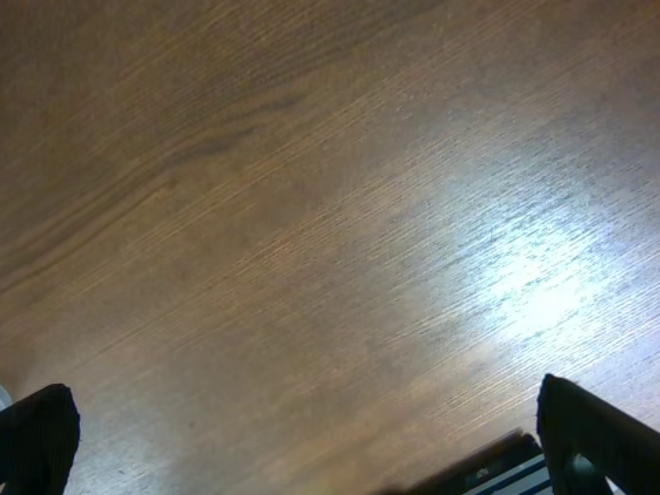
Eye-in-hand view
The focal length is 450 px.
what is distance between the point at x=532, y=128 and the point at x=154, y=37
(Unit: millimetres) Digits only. 249
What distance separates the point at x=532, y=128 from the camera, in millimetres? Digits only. 307
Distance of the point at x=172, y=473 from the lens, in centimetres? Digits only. 34.9
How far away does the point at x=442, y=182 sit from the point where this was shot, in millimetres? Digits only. 309
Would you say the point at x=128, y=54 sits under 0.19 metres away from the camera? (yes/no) no
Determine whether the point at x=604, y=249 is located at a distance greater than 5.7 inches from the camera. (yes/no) yes
